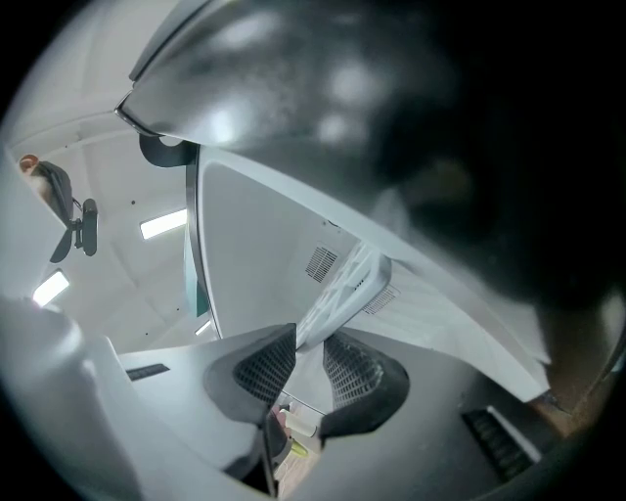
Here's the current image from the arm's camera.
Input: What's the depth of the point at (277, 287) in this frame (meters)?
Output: around 0.350 m
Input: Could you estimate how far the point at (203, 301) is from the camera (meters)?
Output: around 0.179 m
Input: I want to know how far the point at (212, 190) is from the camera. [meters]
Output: around 0.087 m
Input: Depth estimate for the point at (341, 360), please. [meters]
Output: around 0.077 m
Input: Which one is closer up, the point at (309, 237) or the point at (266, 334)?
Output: the point at (266, 334)
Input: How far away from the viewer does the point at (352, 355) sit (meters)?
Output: around 0.069 m
